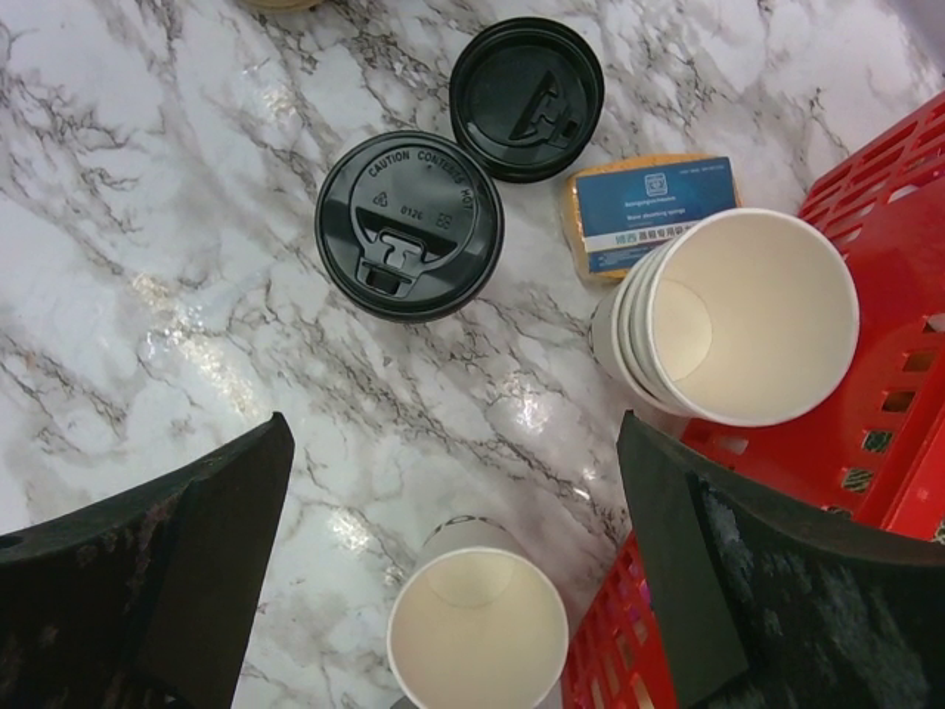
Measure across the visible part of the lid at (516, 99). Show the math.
True size: about 9.1 cm
Opposite edges: (451, 99), (603, 99)
Size in the image = 603 - 451 = 152 px
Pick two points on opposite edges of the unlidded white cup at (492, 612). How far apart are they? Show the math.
True size: about 8.5 cm
Opposite edges: (392, 612), (564, 612)
Size in the image = 564 - 392 = 172 px
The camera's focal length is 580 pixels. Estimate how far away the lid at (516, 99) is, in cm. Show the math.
Depth = focal length * true size / size in the image = 580 * 9.1 / 152 = 34.7 cm
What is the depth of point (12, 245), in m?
0.371
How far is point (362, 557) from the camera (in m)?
0.385
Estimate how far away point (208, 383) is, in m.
0.379
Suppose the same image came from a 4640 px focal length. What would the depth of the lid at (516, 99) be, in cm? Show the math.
Depth = focal length * true size / size in the image = 4640 * 9.1 / 152 = 277.8 cm
